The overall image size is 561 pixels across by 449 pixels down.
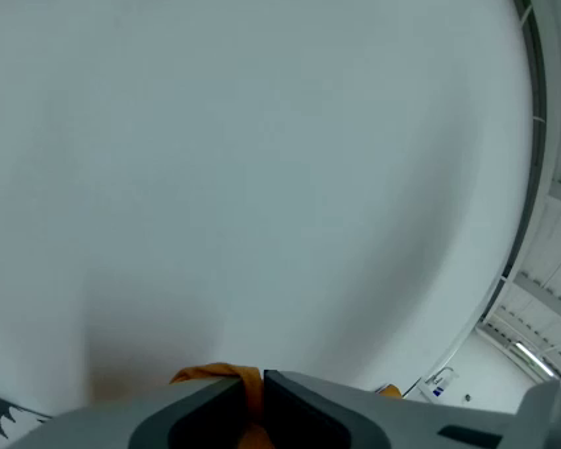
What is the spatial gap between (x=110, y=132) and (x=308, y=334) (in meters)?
0.215

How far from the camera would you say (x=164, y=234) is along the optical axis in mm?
96

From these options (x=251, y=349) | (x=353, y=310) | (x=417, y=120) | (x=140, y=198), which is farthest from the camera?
(x=353, y=310)

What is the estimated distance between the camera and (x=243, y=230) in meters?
0.119

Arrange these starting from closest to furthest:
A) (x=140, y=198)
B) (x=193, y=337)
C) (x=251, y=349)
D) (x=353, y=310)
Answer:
(x=140, y=198), (x=193, y=337), (x=251, y=349), (x=353, y=310)

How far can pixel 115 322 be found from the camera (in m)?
0.088

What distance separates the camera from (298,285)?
0.154 m

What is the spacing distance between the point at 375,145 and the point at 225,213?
12.6 cm

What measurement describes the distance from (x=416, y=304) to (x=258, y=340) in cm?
30.0

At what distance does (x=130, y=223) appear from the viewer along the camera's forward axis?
0.086 metres

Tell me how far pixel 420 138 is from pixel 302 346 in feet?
0.785

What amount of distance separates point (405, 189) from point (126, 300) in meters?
0.248

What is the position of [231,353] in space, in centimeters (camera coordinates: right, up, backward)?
(-3.9, -10.5, -13.7)

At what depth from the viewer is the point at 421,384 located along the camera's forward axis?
984mm

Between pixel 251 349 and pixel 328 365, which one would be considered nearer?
pixel 251 349

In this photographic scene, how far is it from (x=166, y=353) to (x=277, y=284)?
0.324 feet

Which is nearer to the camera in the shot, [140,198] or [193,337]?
[140,198]

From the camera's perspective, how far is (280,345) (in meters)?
0.162

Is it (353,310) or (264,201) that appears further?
(353,310)

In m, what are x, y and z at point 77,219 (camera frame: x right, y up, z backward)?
(-0.098, 0.008, -0.071)

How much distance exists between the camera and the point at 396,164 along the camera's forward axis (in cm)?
17.0

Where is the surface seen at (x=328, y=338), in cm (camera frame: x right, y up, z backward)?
(5.6, -12.4, -19.6)

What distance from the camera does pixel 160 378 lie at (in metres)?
0.109
